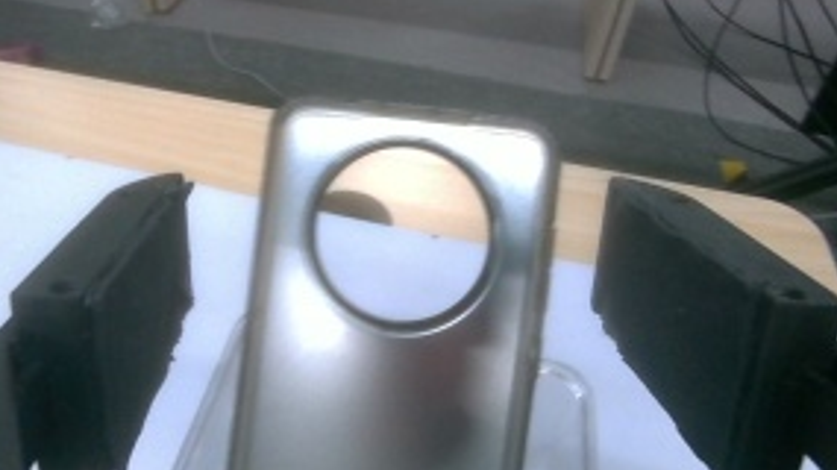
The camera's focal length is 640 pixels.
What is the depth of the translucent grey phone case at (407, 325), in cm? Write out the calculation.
Real span ≈ 8.0 cm
Endpoints: (251, 306), (540, 342)
Apparent span = √((540 - 251)² + (342 - 306)²) = 291 px
Distance from the camera = focal length × real span / apparent span = 640 × 8.0 / 291 = 17.6 cm
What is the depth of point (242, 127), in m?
0.399
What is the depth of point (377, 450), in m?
0.172
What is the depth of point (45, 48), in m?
1.668
